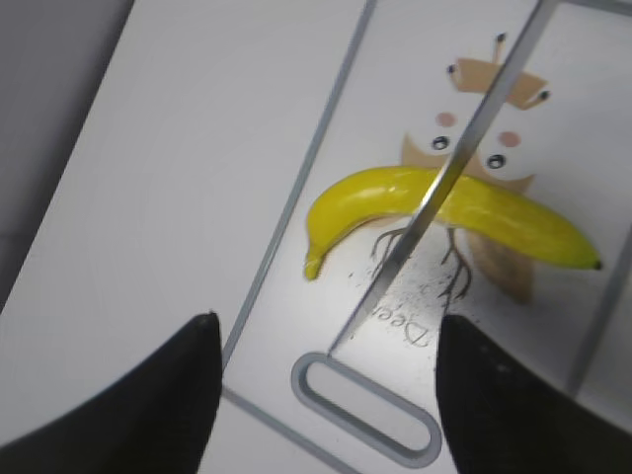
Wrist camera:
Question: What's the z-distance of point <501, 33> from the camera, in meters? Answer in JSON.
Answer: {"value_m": 0.329}

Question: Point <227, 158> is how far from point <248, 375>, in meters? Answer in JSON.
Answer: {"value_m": 0.168}

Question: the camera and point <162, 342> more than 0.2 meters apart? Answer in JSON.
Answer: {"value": true}

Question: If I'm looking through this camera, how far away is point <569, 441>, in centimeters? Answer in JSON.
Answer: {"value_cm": 6.8}

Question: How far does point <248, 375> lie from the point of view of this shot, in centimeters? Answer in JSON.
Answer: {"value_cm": 35.9}

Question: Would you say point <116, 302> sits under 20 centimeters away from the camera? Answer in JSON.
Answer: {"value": false}

